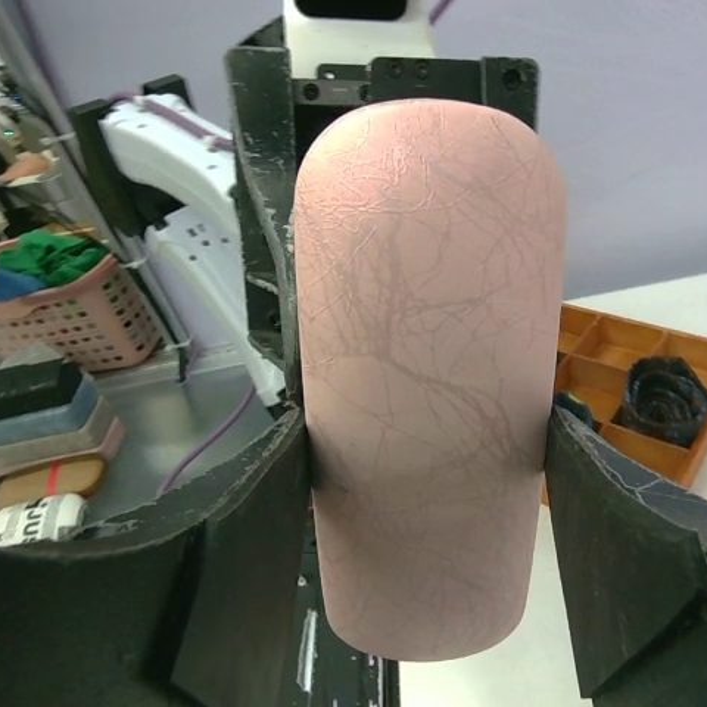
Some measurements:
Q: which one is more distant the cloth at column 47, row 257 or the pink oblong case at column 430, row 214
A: the cloth
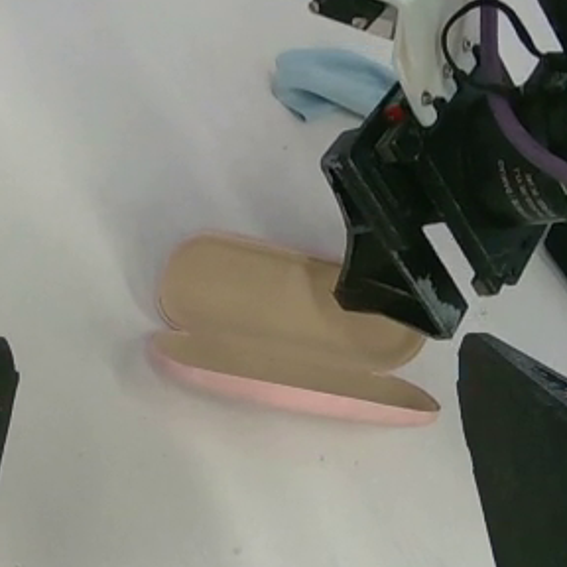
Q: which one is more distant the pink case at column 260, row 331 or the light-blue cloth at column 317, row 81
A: the light-blue cloth
